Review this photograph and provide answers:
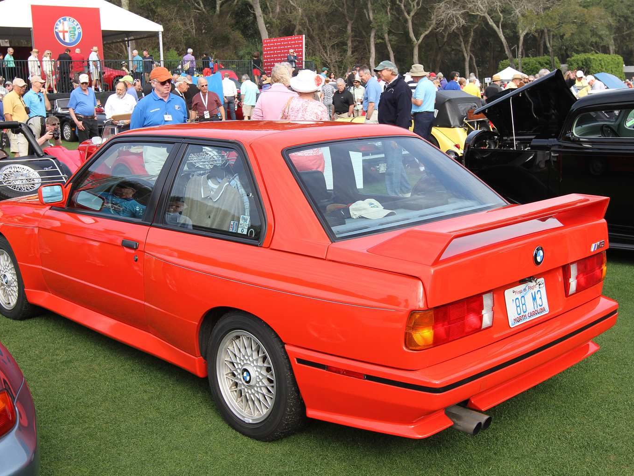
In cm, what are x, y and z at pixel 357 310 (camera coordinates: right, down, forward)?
(17, 30, 251)

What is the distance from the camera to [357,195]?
10.1 ft

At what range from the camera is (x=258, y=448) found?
304 centimetres

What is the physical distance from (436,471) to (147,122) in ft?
18.4

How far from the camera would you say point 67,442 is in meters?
3.17

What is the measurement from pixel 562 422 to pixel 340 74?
50.3 meters

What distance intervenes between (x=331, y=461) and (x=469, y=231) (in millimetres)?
1290

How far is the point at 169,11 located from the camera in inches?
1660

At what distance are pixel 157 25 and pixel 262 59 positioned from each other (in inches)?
523

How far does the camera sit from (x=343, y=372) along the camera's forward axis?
259cm

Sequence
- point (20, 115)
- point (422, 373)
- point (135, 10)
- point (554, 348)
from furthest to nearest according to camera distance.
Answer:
point (135, 10)
point (20, 115)
point (554, 348)
point (422, 373)

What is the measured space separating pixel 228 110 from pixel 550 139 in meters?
12.9

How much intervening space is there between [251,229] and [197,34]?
44141mm

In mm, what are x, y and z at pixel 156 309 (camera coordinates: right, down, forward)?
(-907, 403, 3454)

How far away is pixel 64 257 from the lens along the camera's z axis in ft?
13.5

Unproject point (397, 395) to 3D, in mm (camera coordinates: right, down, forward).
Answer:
(324, 635, 2477)

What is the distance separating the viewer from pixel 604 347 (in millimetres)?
4168

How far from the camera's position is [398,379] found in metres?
2.45

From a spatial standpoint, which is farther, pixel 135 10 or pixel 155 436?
pixel 135 10

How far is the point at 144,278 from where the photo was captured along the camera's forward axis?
11.4 ft

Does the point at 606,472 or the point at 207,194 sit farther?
the point at 207,194

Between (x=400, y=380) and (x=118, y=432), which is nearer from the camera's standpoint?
(x=400, y=380)

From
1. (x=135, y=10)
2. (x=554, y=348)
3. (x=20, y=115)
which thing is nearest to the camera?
(x=554, y=348)
